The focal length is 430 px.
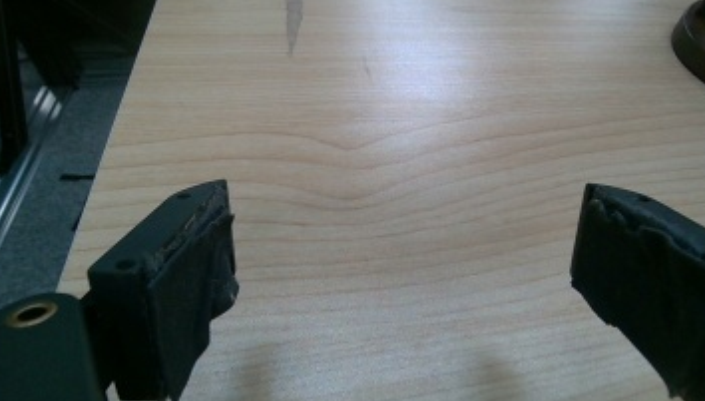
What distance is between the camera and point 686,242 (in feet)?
0.232

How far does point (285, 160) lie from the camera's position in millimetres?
160

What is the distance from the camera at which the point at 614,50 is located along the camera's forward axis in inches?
8.55

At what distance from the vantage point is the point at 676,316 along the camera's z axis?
2.86 inches

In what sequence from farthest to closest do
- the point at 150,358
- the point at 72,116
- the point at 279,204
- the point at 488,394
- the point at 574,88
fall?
1. the point at 72,116
2. the point at 574,88
3. the point at 279,204
4. the point at 488,394
5. the point at 150,358

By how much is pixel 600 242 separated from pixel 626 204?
0.035 feet

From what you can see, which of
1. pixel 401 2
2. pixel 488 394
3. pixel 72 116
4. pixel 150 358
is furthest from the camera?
pixel 72 116

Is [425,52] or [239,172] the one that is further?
[425,52]

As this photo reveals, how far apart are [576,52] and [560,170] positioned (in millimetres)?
90

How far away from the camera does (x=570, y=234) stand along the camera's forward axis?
14.2cm

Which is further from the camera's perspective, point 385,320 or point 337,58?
point 337,58

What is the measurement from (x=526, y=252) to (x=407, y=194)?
43 millimetres

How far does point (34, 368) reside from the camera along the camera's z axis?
0.170ft

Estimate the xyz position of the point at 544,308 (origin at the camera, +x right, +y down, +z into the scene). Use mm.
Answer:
(56, 31, 125)

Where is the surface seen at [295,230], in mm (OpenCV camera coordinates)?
(-18, 10, 140)

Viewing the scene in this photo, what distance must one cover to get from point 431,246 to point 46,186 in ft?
4.108

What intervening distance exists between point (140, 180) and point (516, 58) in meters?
0.177

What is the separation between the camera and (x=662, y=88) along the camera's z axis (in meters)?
0.197

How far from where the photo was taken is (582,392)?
11.0cm

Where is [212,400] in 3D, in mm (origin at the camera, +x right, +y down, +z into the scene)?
(-34, 49, 106)

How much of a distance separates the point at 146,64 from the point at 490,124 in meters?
0.155

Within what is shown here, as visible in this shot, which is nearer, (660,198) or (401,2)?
(660,198)

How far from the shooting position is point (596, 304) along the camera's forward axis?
0.093 meters
